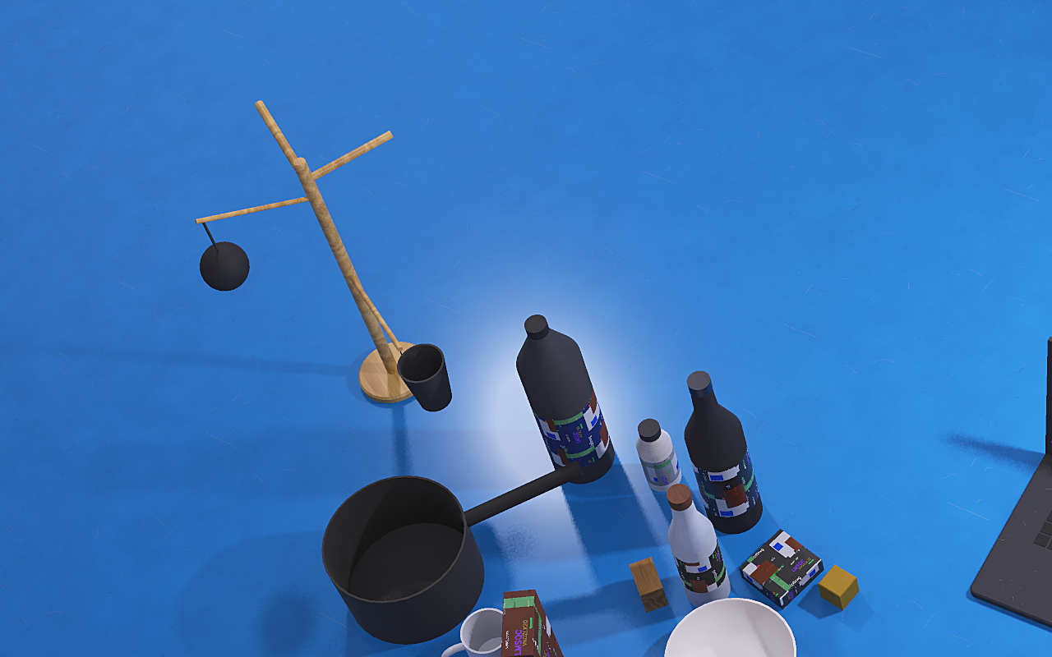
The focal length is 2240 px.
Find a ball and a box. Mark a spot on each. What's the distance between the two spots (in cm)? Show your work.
Ball: pixel (224, 266), depth ≈ 297.8 cm
Box: pixel (782, 568), depth ≈ 293.3 cm
Offset across the image ≈ 83.4 cm
Depth offset = 297.8 − 293.3 = 4.5 cm
Total distance = √(offset across the image² + depth offset²) = √(83.4² + 4.5²) = 83.5 cm
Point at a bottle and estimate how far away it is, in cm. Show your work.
Pixel: (695, 549)
Opposite edges: (671, 550), (716, 536)
Apparent size = √((716 − 671)² + (550 − 536)²) = 47 px
Actual size ≈ 5.9 cm
Depth = focal length × actual size / apparent size = 2240 × 5.9 / 47 = 281.2 cm
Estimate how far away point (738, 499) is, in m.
2.95
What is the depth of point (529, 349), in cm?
292.9
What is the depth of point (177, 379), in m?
3.40
